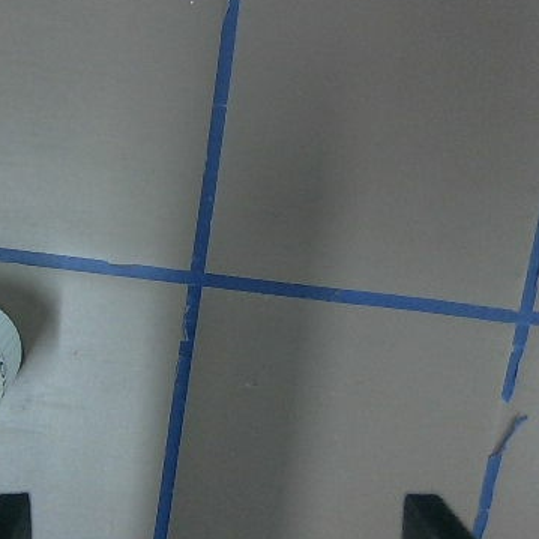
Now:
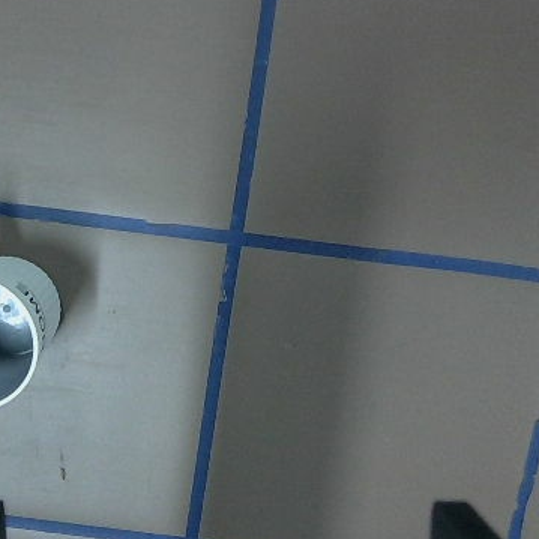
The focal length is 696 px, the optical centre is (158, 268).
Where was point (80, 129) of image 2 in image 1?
[40, 171]
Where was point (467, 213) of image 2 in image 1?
[421, 254]
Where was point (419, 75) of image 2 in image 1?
[373, 120]
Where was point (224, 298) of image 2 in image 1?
[185, 337]
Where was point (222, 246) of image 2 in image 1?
[183, 287]
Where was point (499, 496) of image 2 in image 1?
hidden
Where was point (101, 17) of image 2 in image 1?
[61, 61]
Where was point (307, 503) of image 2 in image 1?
out of view
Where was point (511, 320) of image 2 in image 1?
[464, 357]
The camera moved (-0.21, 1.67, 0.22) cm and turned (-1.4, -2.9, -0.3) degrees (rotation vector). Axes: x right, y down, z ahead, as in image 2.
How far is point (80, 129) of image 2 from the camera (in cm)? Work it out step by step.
Match in image 1: (40, 171)
Lens distortion: small
Without the rotation = (40, 171) rotated by (1.4, 2.9, 0.3) degrees = (76, 154)
Disparity in y = 154 - 129 = 25 px
Pixels from centre = 154 - 268 = -114 px
Depth = (focal length · move down - pixels from centre · move ahead) / disparity = (696 · 1.67 - (-114) · 0.22) / 25 = (1162.32 - (-25.08)) / 25 = 1187.4 / 25 = 47.5 cm
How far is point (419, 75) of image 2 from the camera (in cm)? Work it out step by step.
Match in image 1: (373, 120)
Lens distortion: small
Without the rotation = (373, 120) rotated by (1.4, 2.9, 0.3) degrees = (414, 101)
Disparity in y = 101 - 75 = 26 px
Pixels from centre = 101 - 268 = -167 px
Depth = (focal length · move down - pixels from centre · move ahead) / disparity = (696 · 1.67 - (-167) · 0.22) / 26 = (1162.32 - (-36.74)) / 26 = 1199.06 / 26 = 46.1 cm
